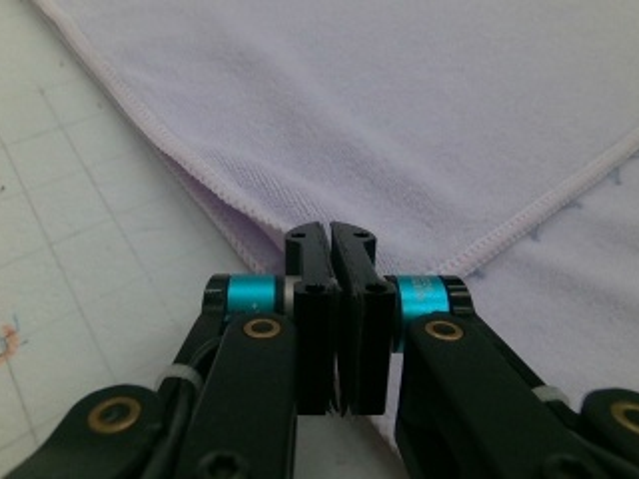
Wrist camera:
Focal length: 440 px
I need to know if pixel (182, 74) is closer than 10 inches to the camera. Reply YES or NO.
YES.
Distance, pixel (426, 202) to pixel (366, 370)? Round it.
The distance is about 4 inches.
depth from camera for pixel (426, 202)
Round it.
Its depth is about 6 inches.
